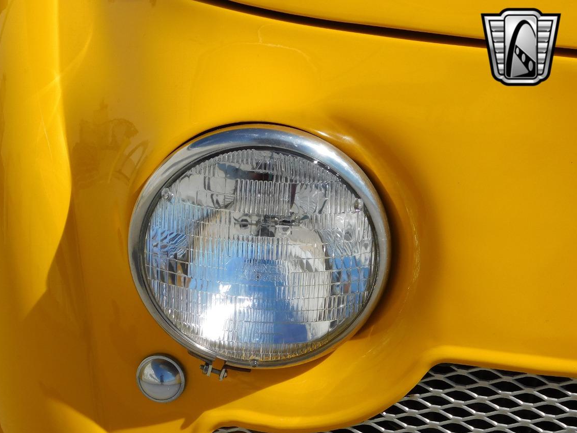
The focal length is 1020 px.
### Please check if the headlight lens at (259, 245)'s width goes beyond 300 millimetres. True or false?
False.

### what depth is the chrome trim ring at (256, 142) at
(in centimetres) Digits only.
74.5

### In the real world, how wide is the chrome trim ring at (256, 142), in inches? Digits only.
7.3

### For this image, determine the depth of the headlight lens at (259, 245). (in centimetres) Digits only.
76.1

